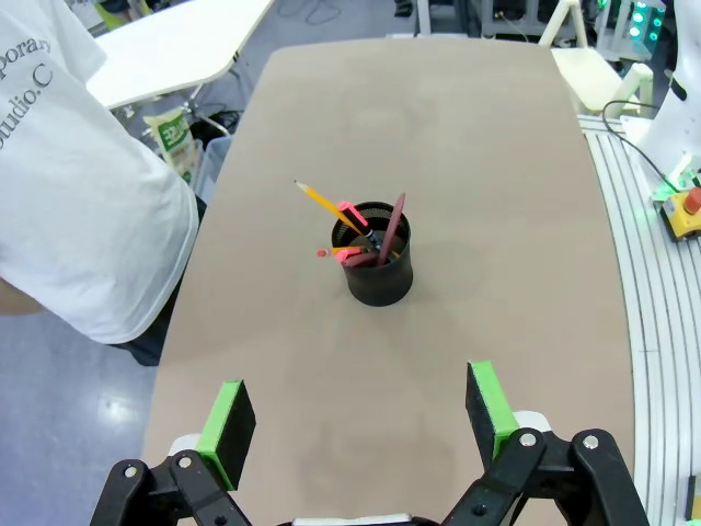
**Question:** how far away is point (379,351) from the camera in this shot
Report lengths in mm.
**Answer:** 455

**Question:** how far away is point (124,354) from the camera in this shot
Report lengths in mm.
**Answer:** 1561

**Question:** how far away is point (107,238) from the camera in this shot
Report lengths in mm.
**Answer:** 521

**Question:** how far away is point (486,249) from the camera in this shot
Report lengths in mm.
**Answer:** 490

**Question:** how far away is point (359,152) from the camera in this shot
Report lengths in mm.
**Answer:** 595

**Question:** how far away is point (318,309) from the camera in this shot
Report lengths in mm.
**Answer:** 491

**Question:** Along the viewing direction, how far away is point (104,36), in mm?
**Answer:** 1164

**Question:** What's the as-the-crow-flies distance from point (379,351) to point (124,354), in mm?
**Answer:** 1559

